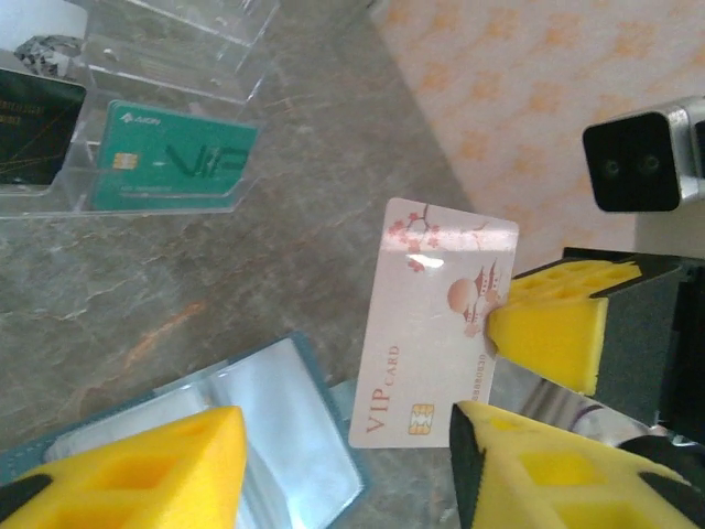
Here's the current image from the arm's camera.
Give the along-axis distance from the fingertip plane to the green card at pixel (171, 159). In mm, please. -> That'd be 155 millimetres.
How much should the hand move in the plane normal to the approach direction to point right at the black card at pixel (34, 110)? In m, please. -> The alignment correction needed for the black card at pixel (34, 110) in the gripper's frame is 0.13 metres to the left and 0.05 metres up.
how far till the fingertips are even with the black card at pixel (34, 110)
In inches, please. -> The black card at pixel (34, 110): 4 inches.
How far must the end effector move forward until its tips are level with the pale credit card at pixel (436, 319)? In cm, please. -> Around 6 centimetres to go.
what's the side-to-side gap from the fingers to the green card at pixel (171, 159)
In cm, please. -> For the green card at pixel (171, 159): 9 centimetres to the left.
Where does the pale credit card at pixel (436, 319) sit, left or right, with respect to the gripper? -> right
